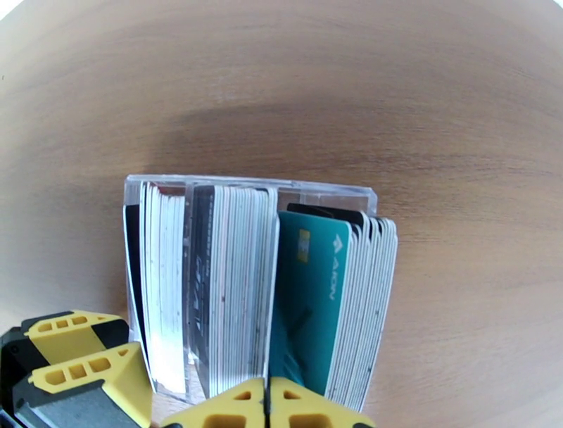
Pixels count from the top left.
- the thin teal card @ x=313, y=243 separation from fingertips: 0.046 m
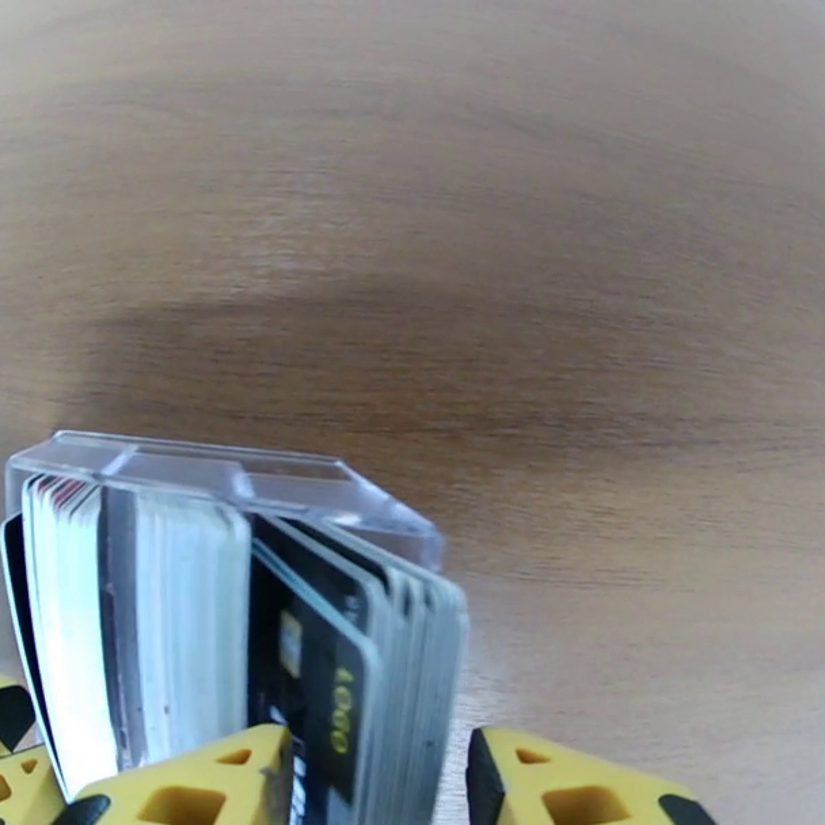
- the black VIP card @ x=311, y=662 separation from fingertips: 0.022 m
